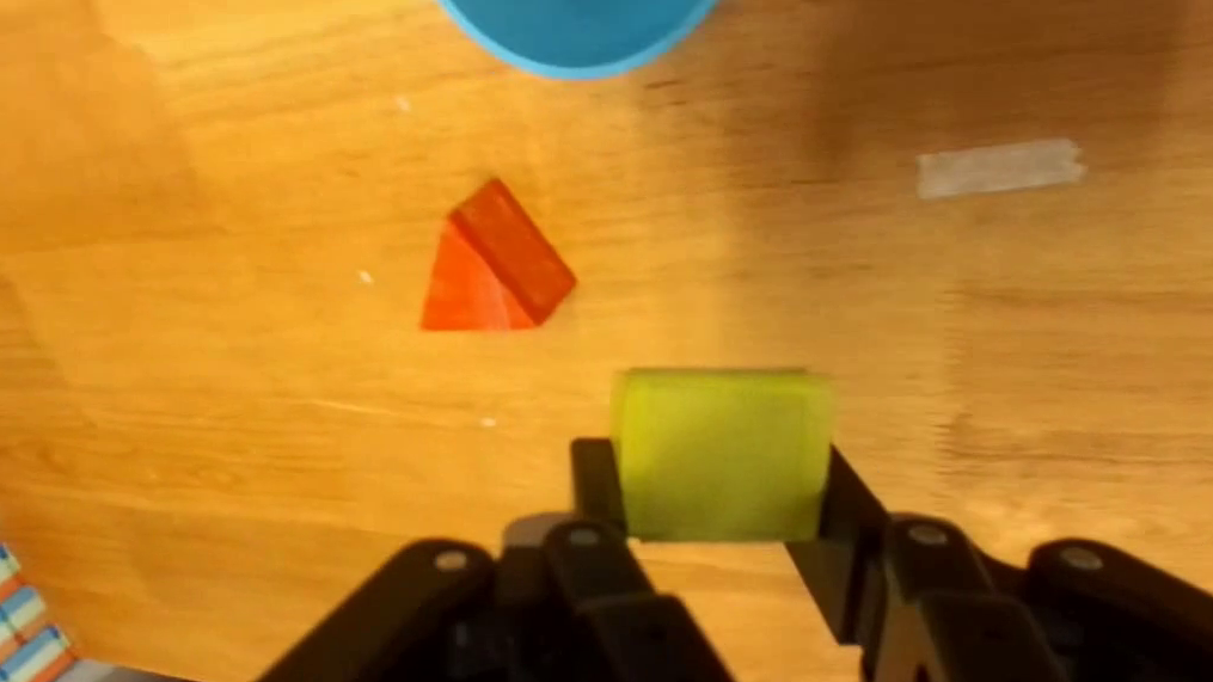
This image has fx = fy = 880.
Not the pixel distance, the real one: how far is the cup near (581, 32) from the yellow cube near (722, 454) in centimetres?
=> 13.4 cm
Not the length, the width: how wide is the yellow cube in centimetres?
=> 3.6 cm
